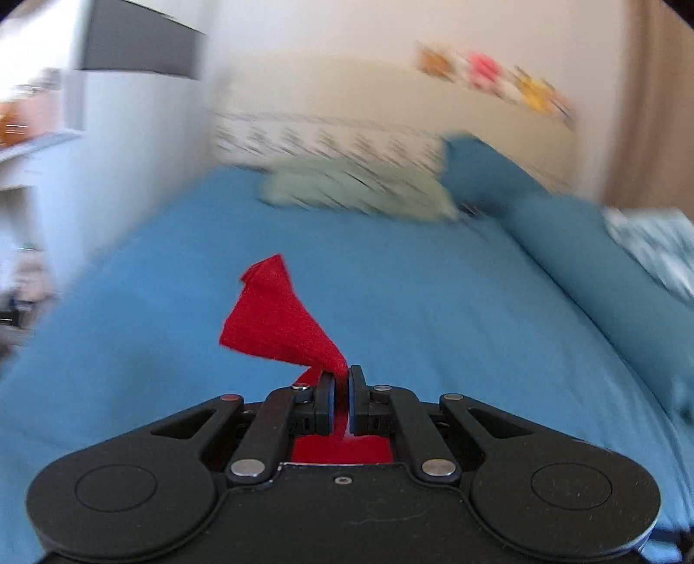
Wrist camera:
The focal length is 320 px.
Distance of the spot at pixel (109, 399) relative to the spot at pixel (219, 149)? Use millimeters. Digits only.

1215

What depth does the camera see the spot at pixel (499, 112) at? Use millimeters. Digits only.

1161

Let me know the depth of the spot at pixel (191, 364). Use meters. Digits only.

0.413

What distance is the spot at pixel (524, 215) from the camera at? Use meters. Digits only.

0.949

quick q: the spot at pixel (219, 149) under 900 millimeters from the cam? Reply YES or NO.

NO.

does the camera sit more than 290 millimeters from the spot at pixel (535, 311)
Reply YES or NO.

YES.

